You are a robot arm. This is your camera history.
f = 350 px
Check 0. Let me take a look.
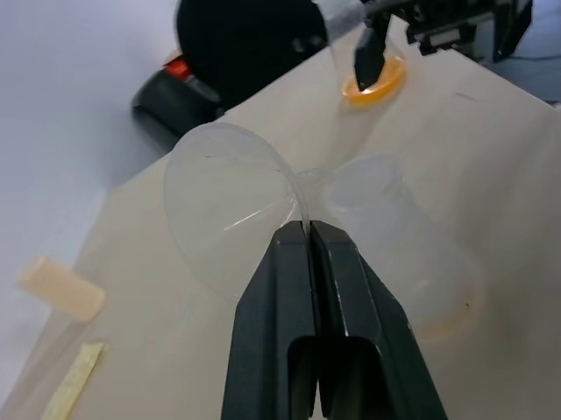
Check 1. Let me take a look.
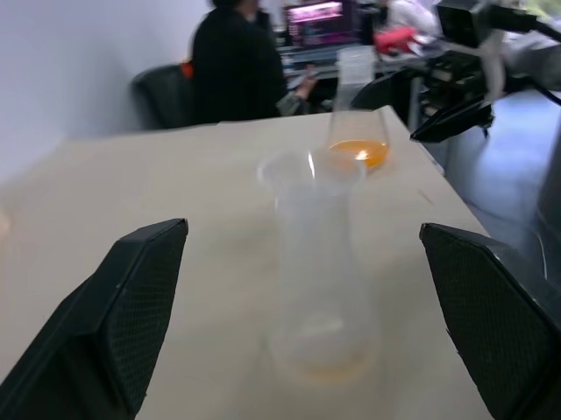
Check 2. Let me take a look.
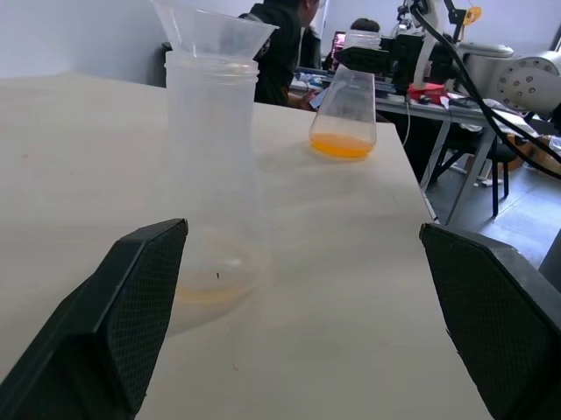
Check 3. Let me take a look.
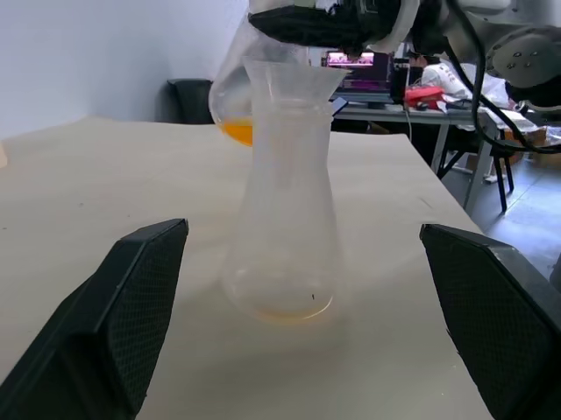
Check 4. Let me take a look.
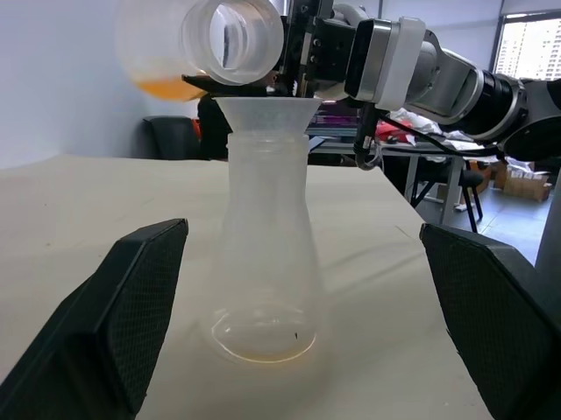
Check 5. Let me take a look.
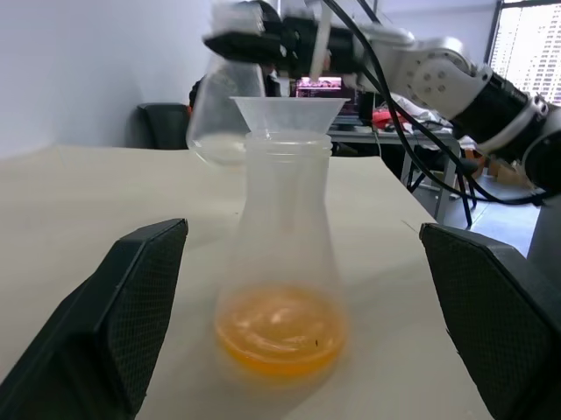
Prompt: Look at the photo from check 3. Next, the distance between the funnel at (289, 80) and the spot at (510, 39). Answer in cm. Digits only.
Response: 20.0

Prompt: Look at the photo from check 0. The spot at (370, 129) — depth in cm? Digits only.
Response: 46.6

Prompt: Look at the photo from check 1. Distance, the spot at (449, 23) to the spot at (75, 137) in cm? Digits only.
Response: 83.2

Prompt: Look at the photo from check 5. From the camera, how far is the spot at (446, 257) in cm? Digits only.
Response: 8.7

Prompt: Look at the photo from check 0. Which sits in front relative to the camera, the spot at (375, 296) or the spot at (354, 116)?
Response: spot at (375, 296)

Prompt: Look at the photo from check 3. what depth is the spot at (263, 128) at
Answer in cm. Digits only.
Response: 17.7

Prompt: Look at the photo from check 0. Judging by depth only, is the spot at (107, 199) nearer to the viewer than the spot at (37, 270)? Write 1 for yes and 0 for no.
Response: 0

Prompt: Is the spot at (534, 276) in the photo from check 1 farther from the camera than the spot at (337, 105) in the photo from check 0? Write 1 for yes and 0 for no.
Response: 0

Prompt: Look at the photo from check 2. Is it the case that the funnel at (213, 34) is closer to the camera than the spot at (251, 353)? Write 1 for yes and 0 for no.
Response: 1

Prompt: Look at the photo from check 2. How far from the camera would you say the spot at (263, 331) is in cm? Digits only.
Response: 18.1

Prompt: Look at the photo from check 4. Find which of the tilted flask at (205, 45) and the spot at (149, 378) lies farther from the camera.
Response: tilted flask at (205, 45)

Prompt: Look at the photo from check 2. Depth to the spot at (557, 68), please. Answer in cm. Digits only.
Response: 33.2

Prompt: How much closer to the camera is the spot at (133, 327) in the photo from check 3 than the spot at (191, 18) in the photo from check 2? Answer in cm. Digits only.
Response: 5.9

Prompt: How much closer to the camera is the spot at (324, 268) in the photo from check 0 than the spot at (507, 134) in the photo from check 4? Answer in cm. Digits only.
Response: 22.7

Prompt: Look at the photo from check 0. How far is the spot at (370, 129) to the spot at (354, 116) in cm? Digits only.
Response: 5.1

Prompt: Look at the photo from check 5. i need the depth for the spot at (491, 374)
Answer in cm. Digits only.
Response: 6.8

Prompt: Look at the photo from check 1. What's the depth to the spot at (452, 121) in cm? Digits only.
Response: 30.8

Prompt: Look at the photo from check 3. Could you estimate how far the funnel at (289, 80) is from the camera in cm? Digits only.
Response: 16.2

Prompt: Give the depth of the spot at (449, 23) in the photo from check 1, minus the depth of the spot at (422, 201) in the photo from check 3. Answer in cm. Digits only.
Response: -11.0

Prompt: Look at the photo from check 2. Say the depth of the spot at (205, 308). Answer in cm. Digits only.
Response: 18.9

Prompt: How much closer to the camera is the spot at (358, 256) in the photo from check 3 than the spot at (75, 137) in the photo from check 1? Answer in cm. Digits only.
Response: 55.0

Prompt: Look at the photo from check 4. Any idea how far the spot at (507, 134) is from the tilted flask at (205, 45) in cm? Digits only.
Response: 26.7

